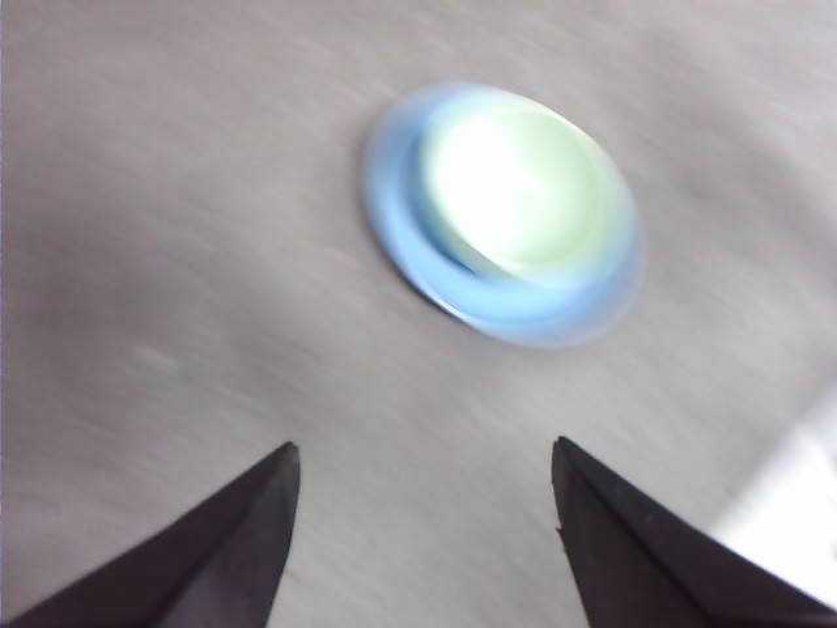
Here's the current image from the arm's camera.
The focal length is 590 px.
How far off is the plate at (399, 244) from whoever took this picture? Use cm. Just the number. 38.8
Checking: how far is the bowl at (517, 190) from my camera right now? Use cm. Just the number. 45.3
